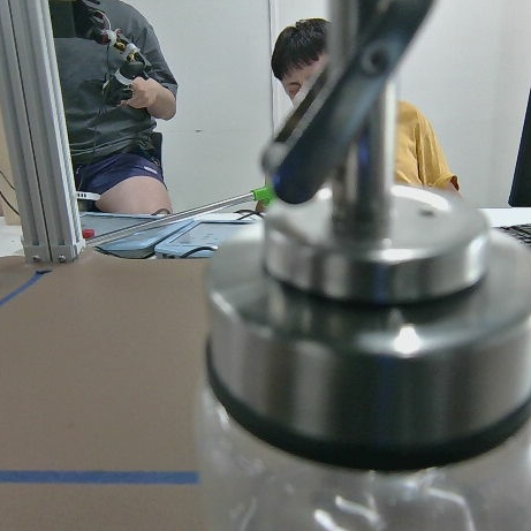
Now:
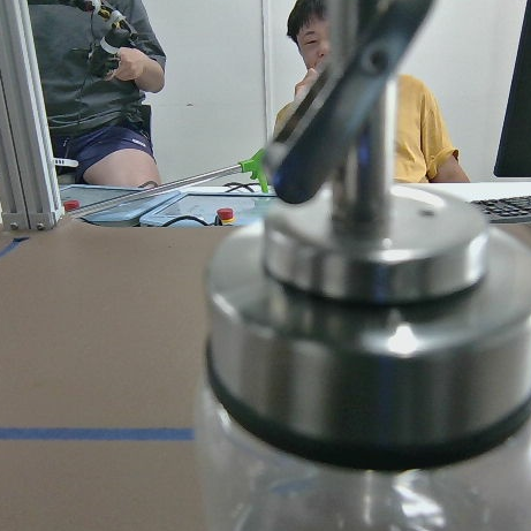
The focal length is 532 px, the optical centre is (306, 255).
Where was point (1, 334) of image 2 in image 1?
[31, 371]
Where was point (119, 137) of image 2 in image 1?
[130, 164]
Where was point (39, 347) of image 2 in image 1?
[69, 385]
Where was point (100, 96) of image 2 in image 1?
[113, 124]
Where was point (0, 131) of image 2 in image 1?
[25, 166]
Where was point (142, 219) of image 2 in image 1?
[157, 248]
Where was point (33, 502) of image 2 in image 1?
out of view
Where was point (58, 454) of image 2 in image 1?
[96, 498]
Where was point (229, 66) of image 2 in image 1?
[238, 93]
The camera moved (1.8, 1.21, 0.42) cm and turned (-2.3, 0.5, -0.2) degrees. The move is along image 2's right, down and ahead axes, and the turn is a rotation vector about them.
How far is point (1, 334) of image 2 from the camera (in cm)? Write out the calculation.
Match in image 1: (31, 371)
Lens distortion: small
Without the rotation = (31, 371) rotated by (2.3, -0.5, 0.2) degrees = (27, 348)
Disparity in x = 27 − 1 = 26 px
Pixels from centre = 27 − 306 = -279 px
Depth = (focal length × move right − pixels from centre × move ahead) ÷ disparity = (532 × 1.8 − (-279) × 0.42) ÷ 26 = (957.6 − (-117.18)) ÷ 26 = 1074.78 ÷ 26 = 41.3 cm
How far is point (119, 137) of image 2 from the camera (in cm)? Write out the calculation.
Match in image 1: (130, 164)
Lens distortion: small
Without the rotation = (130, 164) rotated by (2.3, -0.5, 0.2) degrees = (124, 141)
Disparity in x = 124 − 119 = 5 px, too small to triangulate
Depth ≈ 160.0 cm
